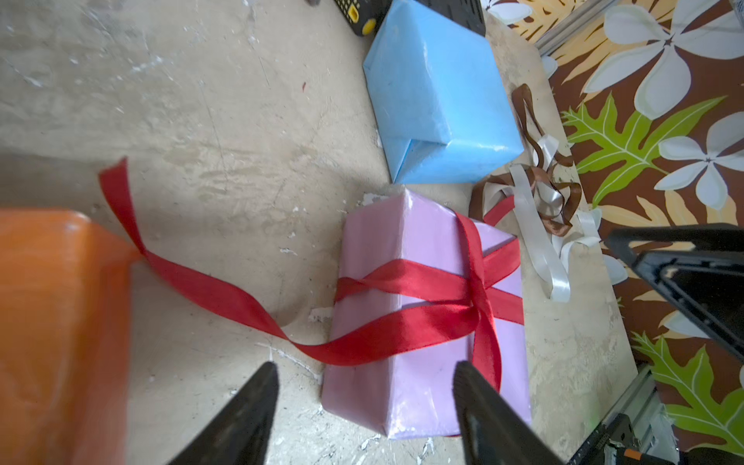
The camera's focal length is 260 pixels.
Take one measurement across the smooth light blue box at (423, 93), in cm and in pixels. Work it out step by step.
Actual size ≈ 14.1 cm
Edges: (373, 107), (498, 73)
Size in the image = √((498 - 373)² + (107 - 73)²) = 130 px
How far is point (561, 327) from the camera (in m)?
0.390
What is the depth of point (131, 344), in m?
0.140
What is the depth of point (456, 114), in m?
0.221
